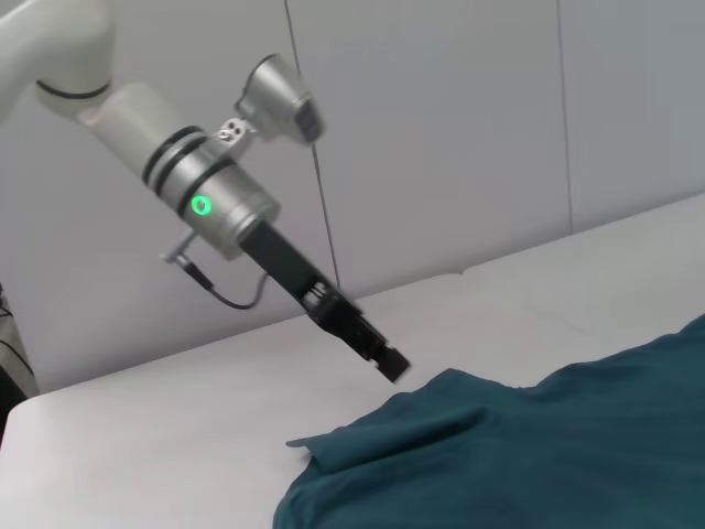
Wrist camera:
Depth-wise, which is further back, the surface at (443, 507) or the surface at (454, 194)? The surface at (454, 194).
What's the distance to the surface at (278, 338) from the camera position? Report lengths in cm. 84.2cm.
What's the z-distance of the surface at (311, 432) from the camera? Report lengths in cm. 62.2cm.
